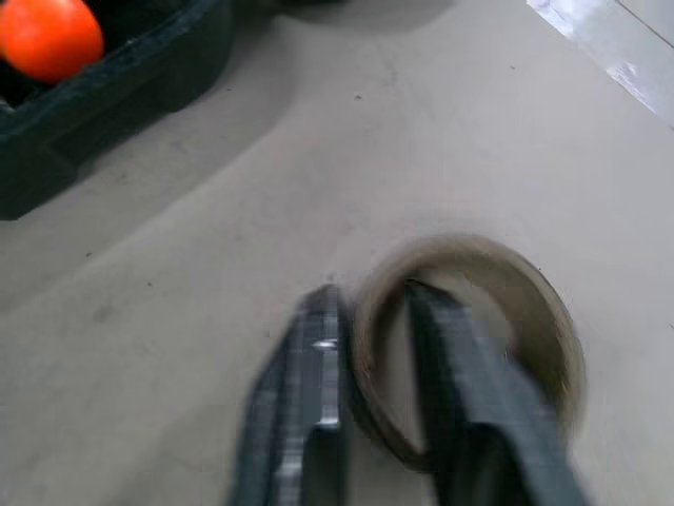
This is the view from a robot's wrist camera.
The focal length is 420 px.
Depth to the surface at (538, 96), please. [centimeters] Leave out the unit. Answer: 13.3
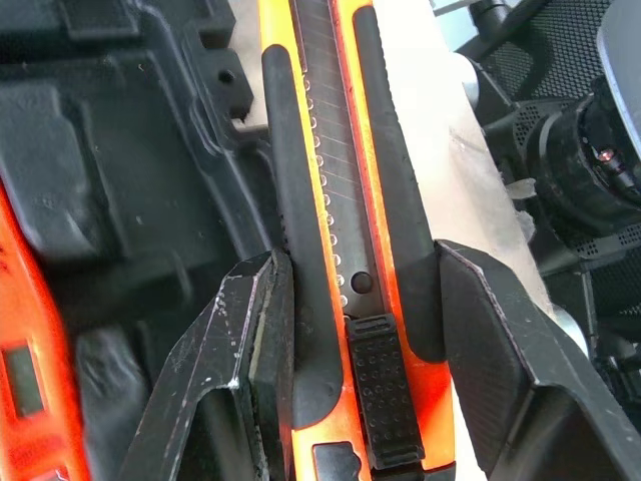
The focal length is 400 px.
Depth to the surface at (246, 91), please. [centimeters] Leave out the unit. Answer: 11.6
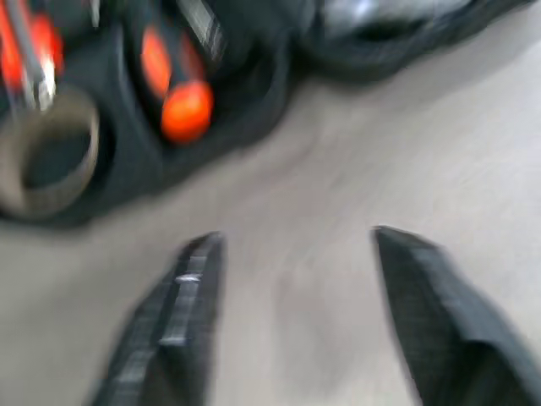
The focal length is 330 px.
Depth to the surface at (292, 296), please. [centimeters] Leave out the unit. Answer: 12.9
